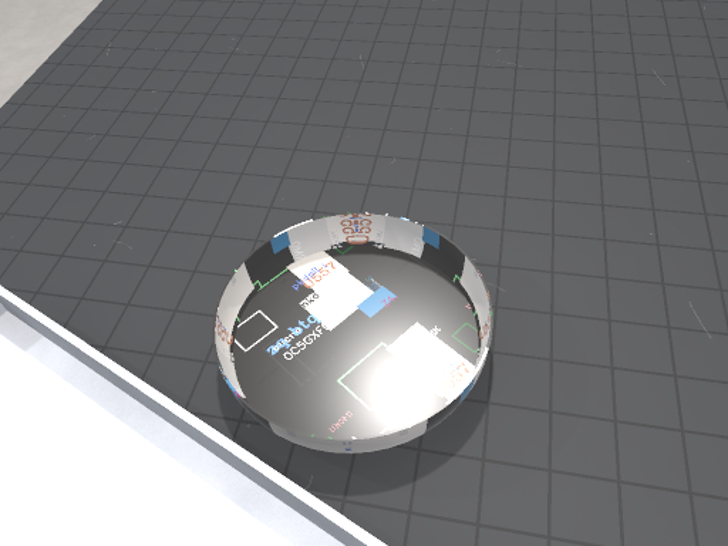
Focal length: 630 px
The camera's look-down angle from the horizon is 50°.
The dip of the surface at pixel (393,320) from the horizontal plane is 0°.
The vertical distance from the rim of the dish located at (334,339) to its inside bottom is 1.9 cm.
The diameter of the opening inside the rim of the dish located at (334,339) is 11.7 cm.
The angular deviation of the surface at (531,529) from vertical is 90°.
